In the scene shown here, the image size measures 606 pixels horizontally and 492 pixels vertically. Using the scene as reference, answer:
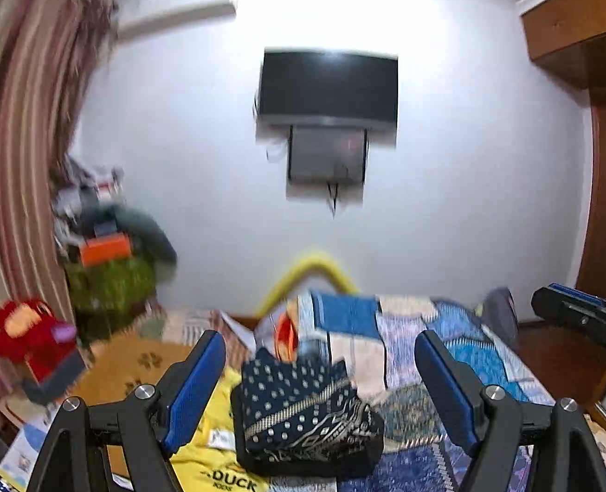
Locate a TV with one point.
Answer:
(328,88)

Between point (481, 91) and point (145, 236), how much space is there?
7.062 feet

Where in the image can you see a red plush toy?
(34, 336)

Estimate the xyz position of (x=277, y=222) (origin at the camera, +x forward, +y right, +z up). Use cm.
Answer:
(157.1, -14.3, 12.9)

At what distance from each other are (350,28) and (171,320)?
69.14 inches

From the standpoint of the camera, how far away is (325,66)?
1.287m

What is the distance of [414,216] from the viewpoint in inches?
59.99

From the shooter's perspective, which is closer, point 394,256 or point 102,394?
point 102,394

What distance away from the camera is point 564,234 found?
147.9cm

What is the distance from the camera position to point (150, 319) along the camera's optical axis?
3.348 feet

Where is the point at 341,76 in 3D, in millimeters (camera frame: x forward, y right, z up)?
(1299, 188, 896)

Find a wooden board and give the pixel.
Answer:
[129,373]

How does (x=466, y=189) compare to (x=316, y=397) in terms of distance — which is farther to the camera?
(x=466, y=189)

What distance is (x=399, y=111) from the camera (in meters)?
1.390

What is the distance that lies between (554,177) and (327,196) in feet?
5.460

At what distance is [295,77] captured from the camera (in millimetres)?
1310

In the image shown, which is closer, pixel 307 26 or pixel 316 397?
pixel 316 397

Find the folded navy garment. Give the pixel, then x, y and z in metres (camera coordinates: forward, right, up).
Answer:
[305, 412], at (0.382, 0.001, -0.254)

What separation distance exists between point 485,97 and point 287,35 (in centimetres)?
124.3

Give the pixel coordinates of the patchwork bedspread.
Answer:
(412, 364)

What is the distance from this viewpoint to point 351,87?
51.64 inches

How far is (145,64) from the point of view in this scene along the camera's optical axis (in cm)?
136.5
